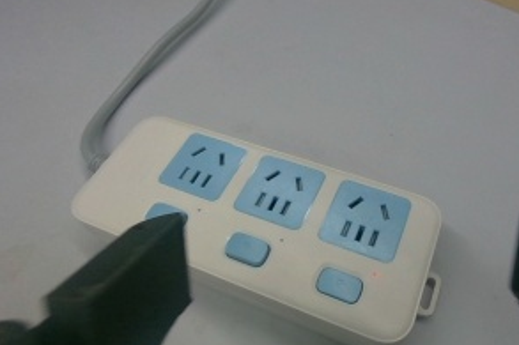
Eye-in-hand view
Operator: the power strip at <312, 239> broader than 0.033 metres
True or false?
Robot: true
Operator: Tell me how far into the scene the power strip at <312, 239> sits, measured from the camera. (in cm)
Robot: Roughly 16.6 centimetres from the viewpoint.
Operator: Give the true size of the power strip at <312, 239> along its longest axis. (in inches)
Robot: Approximately 6.9 inches.
